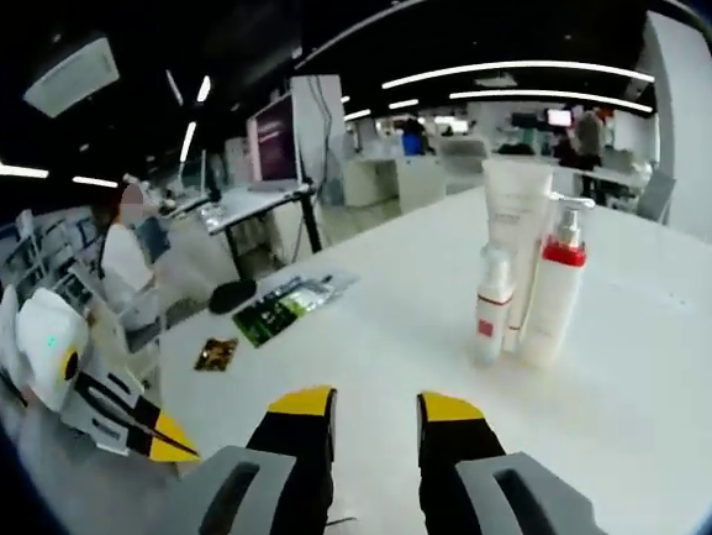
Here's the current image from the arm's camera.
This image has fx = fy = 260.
camera range to the point at 189,290 (millimetres) = 1282
distance camera to the point at 513,224 (millimetres) = 182
camera range to the point at 436,400 (millimetres) = 95
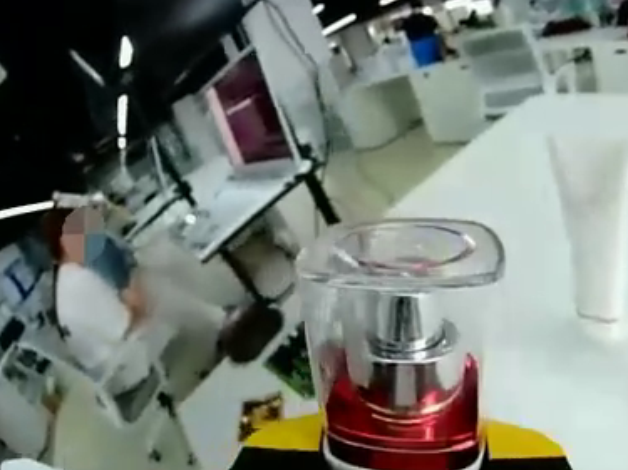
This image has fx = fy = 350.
camera range to the point at 603,387 (millimetres) = 187
distance camera to the point at 143,405 (millimetres) = 1224
camera range to the point at 404,449 (millimetres) = 66
